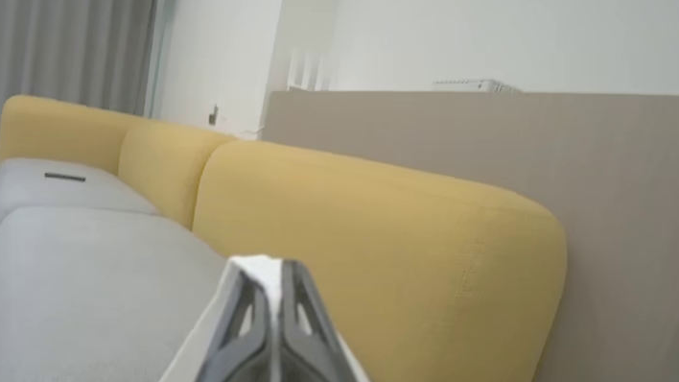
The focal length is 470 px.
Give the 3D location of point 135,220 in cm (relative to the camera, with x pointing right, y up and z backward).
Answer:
(-61.8, -8.6, -135.8)

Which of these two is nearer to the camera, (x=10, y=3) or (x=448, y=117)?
(x=448, y=117)

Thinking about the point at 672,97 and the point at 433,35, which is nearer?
the point at 672,97

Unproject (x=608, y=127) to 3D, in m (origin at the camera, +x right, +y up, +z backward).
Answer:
(0.487, 0.114, -0.938)

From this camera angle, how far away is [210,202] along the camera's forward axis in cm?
152.4

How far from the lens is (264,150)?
140.4 centimetres

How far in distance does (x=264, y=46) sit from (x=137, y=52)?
6.335 ft

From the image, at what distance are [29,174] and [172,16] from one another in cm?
178.4

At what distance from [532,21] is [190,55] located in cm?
199.1

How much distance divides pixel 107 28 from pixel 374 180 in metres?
3.140

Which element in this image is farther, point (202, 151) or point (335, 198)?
point (202, 151)

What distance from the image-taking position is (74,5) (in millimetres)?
3159

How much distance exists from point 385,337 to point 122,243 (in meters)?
0.662

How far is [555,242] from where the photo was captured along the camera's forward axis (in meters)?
0.883

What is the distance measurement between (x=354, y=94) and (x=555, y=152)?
2.252 feet

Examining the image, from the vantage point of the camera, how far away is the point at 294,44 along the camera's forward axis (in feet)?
6.591

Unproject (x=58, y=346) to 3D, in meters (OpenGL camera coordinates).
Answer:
(-0.383, -0.211, -0.578)

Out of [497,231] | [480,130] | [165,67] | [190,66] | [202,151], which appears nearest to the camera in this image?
[497,231]

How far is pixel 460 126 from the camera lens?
1198mm

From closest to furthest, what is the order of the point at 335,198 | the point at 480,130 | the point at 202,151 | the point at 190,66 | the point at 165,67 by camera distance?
the point at 335,198
the point at 480,130
the point at 202,151
the point at 190,66
the point at 165,67

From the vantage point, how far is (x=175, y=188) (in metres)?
1.752

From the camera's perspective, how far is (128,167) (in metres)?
2.392

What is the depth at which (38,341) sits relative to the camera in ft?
1.917
